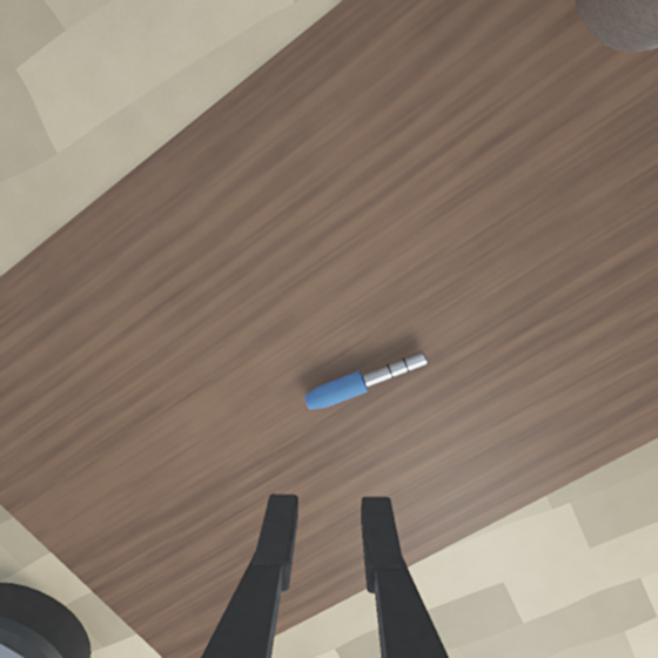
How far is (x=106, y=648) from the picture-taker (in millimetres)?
231

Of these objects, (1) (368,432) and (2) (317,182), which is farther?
(1) (368,432)

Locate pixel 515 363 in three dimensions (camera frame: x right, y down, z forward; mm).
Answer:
(86, 16, 181)

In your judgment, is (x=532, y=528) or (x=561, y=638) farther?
(x=561, y=638)

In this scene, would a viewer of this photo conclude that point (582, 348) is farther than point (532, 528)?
No

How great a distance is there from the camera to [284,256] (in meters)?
0.169

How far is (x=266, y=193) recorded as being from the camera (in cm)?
16.3

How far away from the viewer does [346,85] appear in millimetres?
152

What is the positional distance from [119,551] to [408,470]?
0.162 metres

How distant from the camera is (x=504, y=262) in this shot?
0.169 m

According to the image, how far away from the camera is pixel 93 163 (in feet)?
0.528

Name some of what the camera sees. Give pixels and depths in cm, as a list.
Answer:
- plug (360, 382): 17.4 cm

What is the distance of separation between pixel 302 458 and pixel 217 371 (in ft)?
0.199

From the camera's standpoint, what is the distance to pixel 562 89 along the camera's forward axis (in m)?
0.152

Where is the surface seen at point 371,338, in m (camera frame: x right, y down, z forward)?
(0.020, 0.005, 0.179)

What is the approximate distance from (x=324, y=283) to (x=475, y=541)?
16.0 cm

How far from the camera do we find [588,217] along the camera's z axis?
6.46 inches

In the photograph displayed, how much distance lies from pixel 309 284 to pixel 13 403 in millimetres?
155
